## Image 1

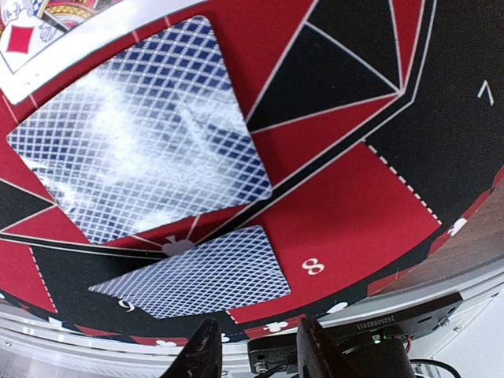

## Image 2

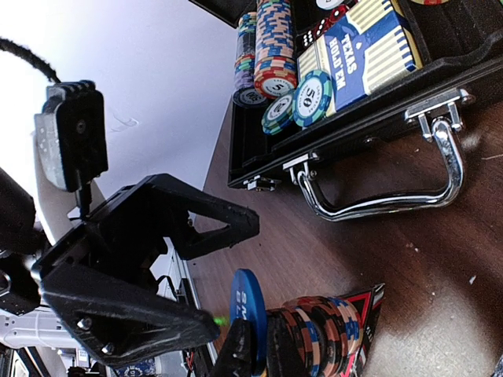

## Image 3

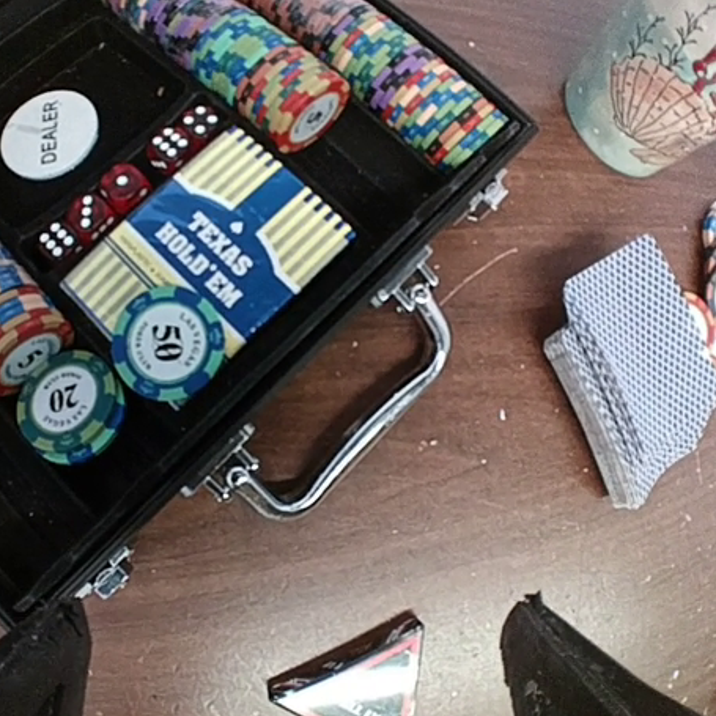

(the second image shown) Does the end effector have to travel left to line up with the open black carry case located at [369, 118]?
No.
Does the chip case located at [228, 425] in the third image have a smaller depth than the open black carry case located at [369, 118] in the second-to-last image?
No.
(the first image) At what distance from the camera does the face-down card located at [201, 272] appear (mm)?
116 millimetres.
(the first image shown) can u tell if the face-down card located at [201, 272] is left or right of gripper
Left.
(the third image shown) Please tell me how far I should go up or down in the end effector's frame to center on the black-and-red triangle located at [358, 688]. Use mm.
Down: 109 millimetres.
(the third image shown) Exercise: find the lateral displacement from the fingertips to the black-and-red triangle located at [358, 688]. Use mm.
Right: 25 millimetres.
